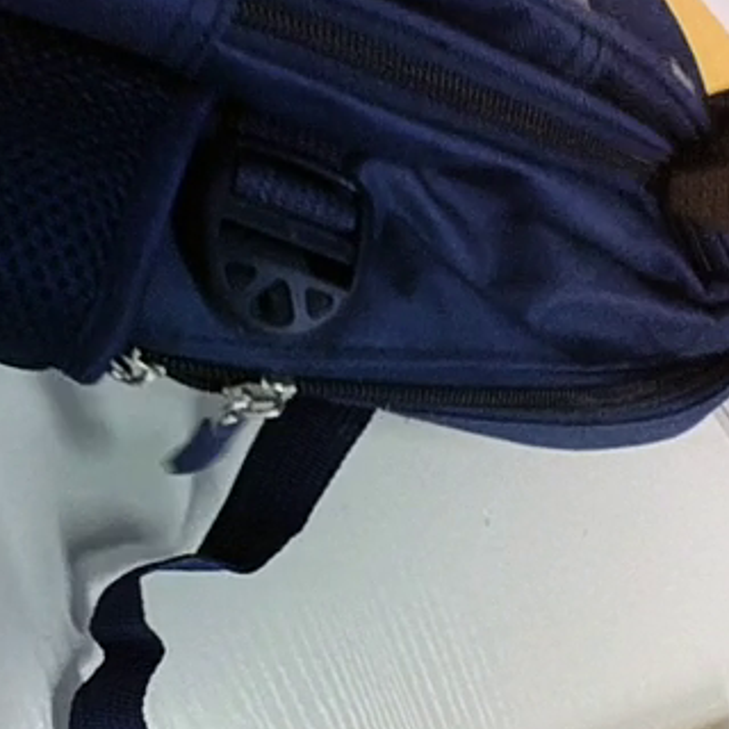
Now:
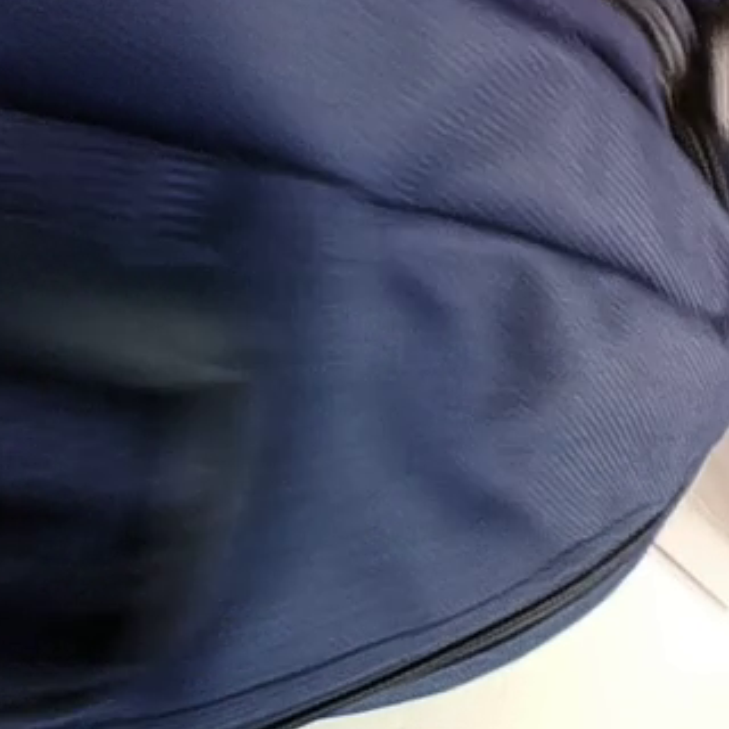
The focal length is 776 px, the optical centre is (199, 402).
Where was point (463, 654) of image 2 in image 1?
[504, 392]
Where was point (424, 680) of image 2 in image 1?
[474, 403]
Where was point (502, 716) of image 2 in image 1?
[579, 548]
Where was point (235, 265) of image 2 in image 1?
[376, 83]
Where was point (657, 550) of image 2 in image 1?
out of view
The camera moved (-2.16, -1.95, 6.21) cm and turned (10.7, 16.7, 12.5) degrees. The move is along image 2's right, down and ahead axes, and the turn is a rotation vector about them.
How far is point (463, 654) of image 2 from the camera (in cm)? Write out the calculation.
Same point in image 1: (504, 392)
Lens distortion: too large to triangulate
Depth by eye ≈ 11.3 cm
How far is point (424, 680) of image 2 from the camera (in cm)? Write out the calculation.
Same point in image 1: (474, 403)
Lens distortion: too large to triangulate
Depth by eye ≈ 11.3 cm
